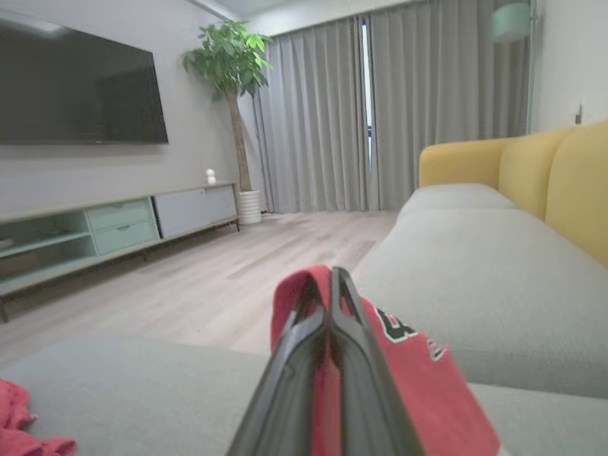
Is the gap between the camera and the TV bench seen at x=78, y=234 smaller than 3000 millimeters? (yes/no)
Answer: yes
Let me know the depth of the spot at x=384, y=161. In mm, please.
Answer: 3431 millimeters
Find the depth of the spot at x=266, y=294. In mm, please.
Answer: 1532 millimeters
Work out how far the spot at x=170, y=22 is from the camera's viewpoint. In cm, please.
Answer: 288 centimeters
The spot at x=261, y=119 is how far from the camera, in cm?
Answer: 391 centimeters
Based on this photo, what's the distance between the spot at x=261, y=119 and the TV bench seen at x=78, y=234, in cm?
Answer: 257 centimeters
